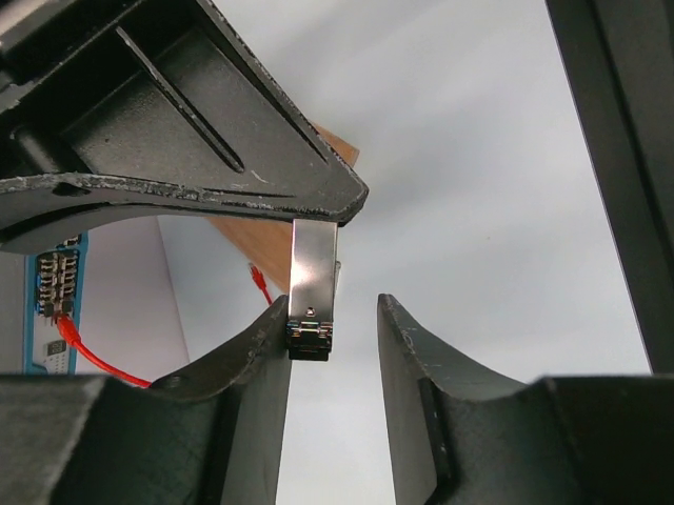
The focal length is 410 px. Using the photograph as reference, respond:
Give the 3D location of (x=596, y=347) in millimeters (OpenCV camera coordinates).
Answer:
(224, 81, 357)

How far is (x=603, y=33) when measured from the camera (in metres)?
0.33

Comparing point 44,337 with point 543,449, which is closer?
point 543,449

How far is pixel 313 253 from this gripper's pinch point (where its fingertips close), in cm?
3.4

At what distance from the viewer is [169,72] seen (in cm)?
11.2

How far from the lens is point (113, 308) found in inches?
27.48

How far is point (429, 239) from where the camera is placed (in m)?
0.44

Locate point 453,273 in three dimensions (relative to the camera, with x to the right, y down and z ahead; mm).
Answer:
(118, 18, 430)

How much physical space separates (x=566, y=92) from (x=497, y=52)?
0.07 metres

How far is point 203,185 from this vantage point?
0.11 m

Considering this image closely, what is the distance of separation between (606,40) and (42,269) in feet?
1.60

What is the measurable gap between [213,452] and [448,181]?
40.1 cm

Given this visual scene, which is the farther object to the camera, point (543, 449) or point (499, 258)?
point (499, 258)

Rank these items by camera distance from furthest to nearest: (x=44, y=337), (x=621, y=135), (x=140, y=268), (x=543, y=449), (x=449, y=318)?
(x=140, y=268), (x=449, y=318), (x=44, y=337), (x=621, y=135), (x=543, y=449)

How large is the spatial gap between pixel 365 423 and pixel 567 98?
0.42m

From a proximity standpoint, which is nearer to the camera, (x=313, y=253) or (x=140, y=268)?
(x=313, y=253)

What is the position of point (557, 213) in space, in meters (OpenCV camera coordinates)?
(0.193, -0.038, 0.364)

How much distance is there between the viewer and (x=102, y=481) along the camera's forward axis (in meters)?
0.04

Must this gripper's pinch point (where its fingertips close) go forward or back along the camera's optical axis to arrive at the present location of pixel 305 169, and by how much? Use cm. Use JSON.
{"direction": "back", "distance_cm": 3.6}

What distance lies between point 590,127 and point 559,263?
0.12 metres

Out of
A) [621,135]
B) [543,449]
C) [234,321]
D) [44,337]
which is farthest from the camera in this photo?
[234,321]

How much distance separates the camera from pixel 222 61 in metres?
0.11

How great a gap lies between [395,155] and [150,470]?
1.446 ft

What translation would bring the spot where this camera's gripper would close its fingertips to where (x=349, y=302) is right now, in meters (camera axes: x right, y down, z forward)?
(0.013, 0.041, 0.368)

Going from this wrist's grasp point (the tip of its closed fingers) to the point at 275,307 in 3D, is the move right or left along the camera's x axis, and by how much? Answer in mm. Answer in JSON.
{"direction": "left", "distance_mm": 18}

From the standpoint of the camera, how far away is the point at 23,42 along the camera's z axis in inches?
3.80

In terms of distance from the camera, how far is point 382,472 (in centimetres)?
51.5
